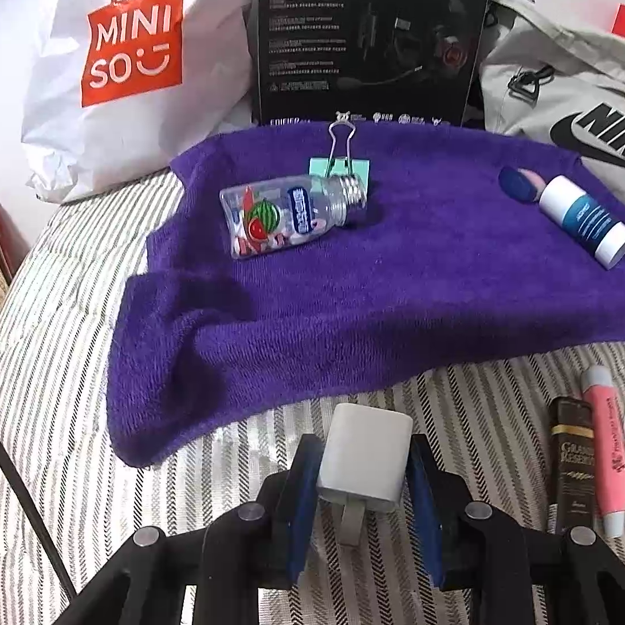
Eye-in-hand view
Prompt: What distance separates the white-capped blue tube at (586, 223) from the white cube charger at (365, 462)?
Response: 23.1 centimetres

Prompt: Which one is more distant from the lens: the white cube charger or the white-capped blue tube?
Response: The white-capped blue tube

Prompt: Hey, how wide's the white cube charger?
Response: 2.5 centimetres

